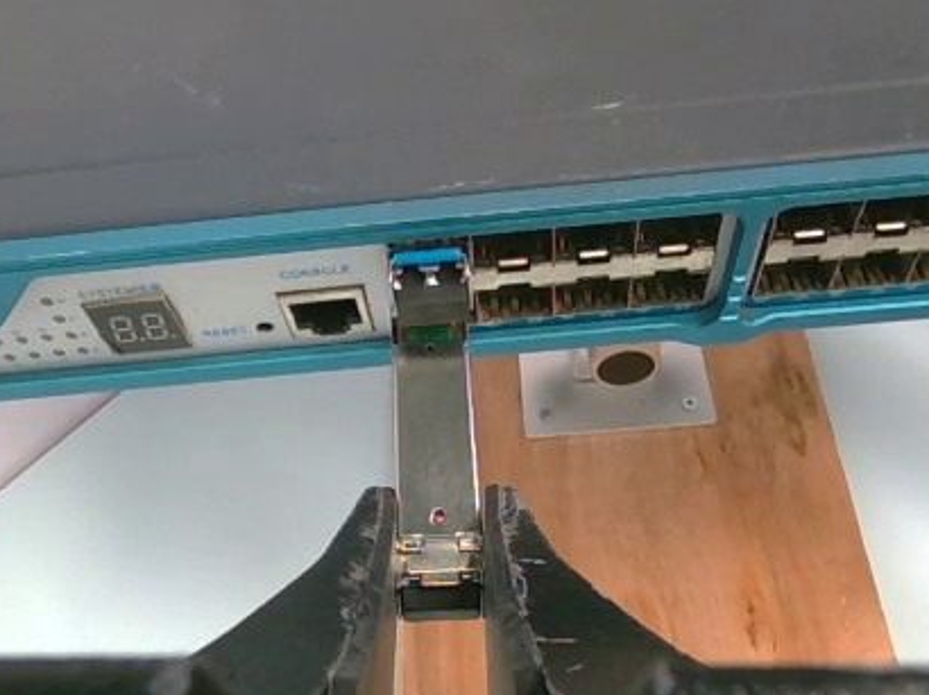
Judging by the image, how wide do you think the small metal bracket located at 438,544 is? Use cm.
My estimate is 1.3 cm.

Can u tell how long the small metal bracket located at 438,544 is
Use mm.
Roughly 60 mm.

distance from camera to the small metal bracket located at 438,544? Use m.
Around 0.139 m.

